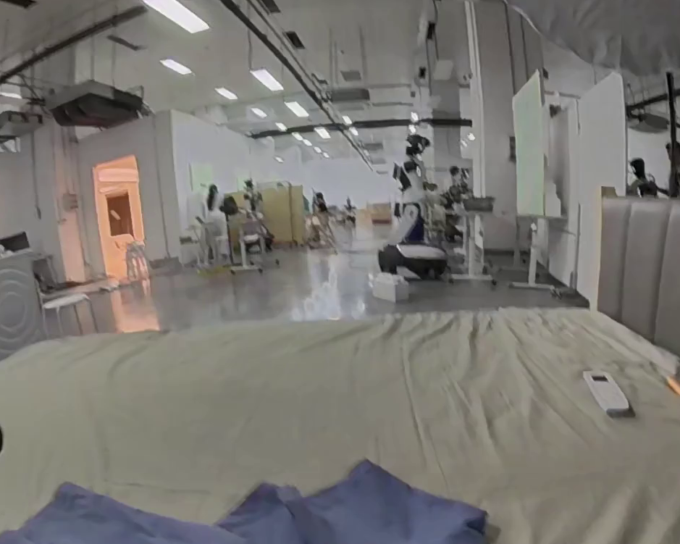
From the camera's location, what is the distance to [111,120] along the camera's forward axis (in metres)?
6.783

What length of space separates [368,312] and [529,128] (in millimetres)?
2710

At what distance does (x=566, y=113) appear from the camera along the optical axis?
11.188 feet

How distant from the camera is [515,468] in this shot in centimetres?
42.4

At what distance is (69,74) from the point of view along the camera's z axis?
20.396ft

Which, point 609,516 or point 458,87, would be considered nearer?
point 609,516

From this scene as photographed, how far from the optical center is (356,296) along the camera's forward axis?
12.445 ft

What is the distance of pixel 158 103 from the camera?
725.9 centimetres

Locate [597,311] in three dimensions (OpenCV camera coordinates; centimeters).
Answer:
(76.1, 7.7, 107.0)

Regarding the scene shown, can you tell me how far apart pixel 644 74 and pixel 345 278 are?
154.58 inches

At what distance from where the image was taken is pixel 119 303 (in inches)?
189.23

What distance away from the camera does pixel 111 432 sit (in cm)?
57.1

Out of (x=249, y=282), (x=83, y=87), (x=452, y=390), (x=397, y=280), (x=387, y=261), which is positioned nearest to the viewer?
(x=452, y=390)

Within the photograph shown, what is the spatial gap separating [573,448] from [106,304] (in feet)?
18.132

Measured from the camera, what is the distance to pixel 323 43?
7.546m

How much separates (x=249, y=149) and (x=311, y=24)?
9.063ft

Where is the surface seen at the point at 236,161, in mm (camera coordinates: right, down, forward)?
(-1977, -2200, 7805)

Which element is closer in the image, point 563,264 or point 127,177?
point 563,264

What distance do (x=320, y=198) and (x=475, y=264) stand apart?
11.847 ft

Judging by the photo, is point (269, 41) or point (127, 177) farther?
point (127, 177)

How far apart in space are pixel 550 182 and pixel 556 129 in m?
0.631

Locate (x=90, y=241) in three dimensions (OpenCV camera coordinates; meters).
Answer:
(-4.782, -0.840, 7.147)

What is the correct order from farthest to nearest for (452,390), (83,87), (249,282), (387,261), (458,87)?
(458,87) → (83,87) → (249,282) → (387,261) → (452,390)
